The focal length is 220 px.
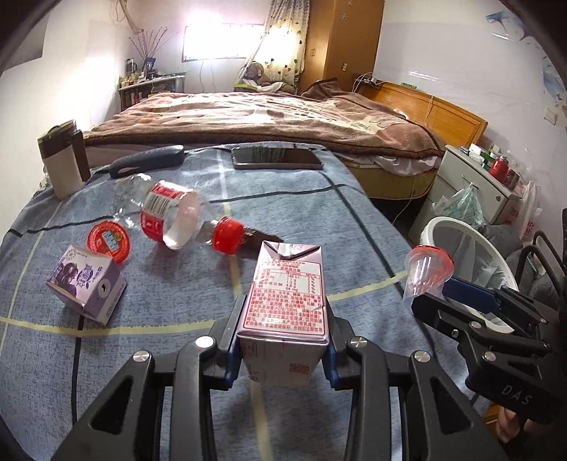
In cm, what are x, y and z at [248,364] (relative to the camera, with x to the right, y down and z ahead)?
(-1.6, 5.8, 9.4)

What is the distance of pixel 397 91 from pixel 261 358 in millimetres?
2036

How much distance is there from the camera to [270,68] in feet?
6.58

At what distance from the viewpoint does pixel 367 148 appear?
755 mm

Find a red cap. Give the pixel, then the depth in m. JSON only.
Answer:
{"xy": [227, 235], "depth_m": 0.177}

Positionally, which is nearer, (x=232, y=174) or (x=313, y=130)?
(x=232, y=174)

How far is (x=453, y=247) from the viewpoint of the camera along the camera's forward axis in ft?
1.08

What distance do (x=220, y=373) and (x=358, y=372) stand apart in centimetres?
4.9

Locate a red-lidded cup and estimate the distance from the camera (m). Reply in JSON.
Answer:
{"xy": [108, 239], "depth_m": 0.163}

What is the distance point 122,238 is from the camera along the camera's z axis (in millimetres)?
172

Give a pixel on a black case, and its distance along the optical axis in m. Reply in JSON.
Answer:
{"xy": [145, 161], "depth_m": 0.302}

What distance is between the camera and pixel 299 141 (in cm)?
69.7

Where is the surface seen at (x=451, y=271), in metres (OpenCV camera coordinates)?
(0.131, 0.020, 0.130)

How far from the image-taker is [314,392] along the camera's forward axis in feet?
0.40

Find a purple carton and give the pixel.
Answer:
(87, 284)

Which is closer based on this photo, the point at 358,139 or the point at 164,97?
the point at 358,139

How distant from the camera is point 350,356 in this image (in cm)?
7.3

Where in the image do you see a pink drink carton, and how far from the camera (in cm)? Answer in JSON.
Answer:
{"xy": [287, 294], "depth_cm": 9.6}

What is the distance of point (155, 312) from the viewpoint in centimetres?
15.1

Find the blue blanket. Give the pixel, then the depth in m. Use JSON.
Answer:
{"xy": [159, 340], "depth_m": 0.135}

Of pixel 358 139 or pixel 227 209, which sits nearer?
pixel 227 209

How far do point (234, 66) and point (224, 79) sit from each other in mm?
208

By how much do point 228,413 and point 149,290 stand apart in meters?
0.12
